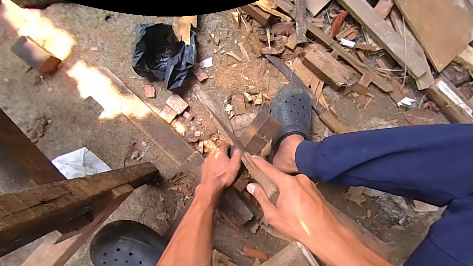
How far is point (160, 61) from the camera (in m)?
0.55
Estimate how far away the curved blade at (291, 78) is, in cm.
65.8
